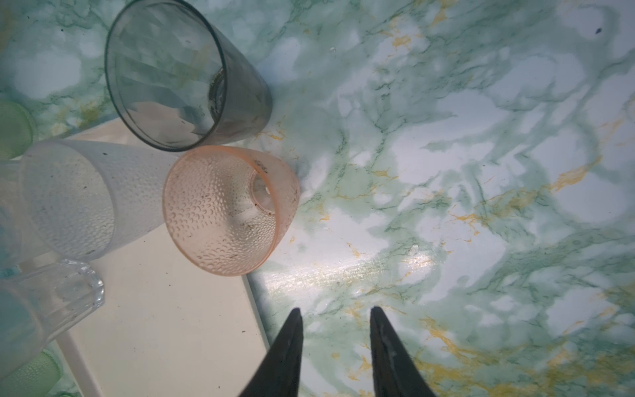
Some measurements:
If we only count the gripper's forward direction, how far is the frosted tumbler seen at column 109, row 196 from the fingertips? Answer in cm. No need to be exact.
6cm
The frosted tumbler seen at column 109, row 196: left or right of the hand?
left
